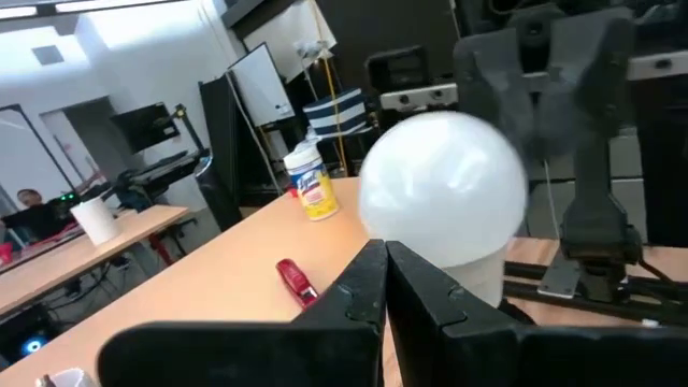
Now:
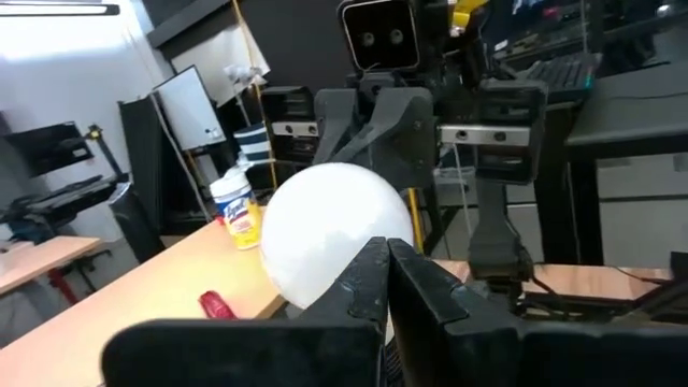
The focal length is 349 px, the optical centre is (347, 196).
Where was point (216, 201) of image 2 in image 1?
[289, 173]
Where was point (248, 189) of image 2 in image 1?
[320, 162]
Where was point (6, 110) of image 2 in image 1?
[111, 94]
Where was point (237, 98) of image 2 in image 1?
[304, 73]
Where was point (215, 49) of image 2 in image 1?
[284, 25]
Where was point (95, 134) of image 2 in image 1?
[180, 113]
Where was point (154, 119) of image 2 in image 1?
[229, 97]
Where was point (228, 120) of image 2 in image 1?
[296, 96]
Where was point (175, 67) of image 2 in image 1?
[247, 45]
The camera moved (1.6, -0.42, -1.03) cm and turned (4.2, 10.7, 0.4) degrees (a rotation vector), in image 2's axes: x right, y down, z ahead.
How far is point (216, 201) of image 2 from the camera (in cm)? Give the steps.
In image 1: (289, 173)
Lens distortion: small
Without the rotation = (289, 173) rotated by (-4.2, -10.7, -0.4) degrees = (219, 199)
Shift in x = 219 - 216 = 3 px, too small to triangulate
Depth by eye: about 92.5 cm
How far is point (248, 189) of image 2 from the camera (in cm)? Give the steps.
In image 1: (320, 162)
Lens distortion: small
Without the rotation = (320, 162) rotated by (-4.2, -10.7, -0.4) degrees = (253, 188)
Shift in x = 253 - 248 = 5 px, too small to triangulate
Depth by eye: about 93.8 cm
